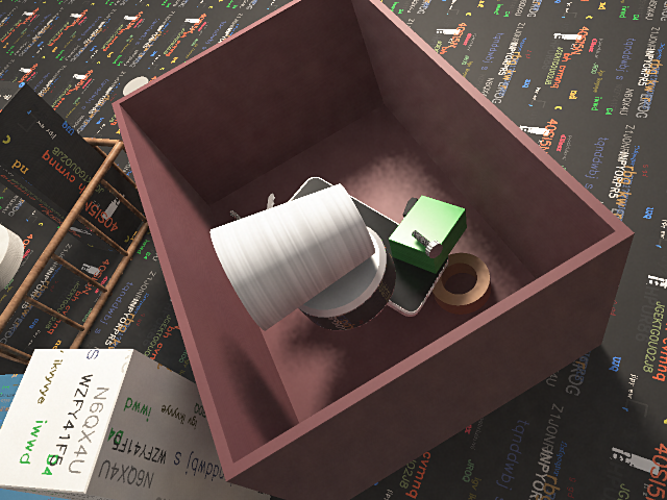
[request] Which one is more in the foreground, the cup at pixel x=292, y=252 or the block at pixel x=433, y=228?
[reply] the cup
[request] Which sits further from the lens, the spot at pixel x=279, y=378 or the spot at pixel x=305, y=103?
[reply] the spot at pixel x=305, y=103
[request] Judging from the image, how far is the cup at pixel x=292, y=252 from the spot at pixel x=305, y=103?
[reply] approx. 29.5 centimetres
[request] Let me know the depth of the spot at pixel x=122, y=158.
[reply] approx. 74.6 centimetres
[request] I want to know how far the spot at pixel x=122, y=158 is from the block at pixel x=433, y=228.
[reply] approx. 49.9 centimetres
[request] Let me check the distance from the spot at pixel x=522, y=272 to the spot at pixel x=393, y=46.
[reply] approx. 23.9 centimetres
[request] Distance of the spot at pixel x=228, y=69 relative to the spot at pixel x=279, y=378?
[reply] approx. 30.6 centimetres
